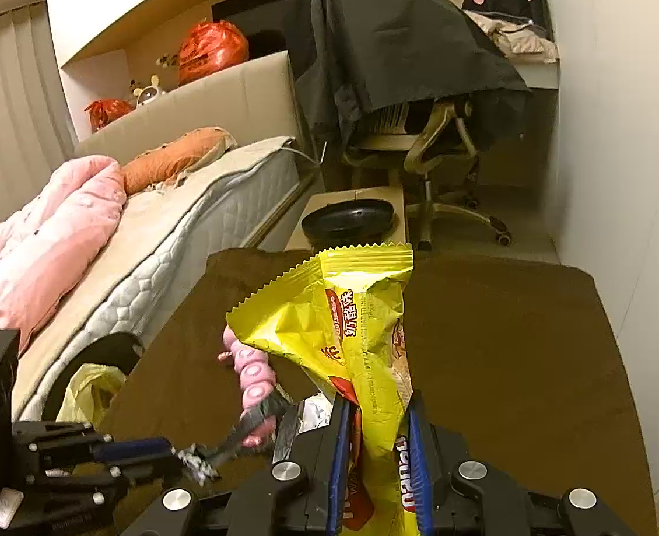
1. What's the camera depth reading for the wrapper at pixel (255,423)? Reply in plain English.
Close to 219mm.
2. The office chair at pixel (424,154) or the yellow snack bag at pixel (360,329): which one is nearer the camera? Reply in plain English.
The yellow snack bag, it seems.
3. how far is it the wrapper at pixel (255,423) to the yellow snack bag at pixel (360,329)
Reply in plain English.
It's about 153mm.
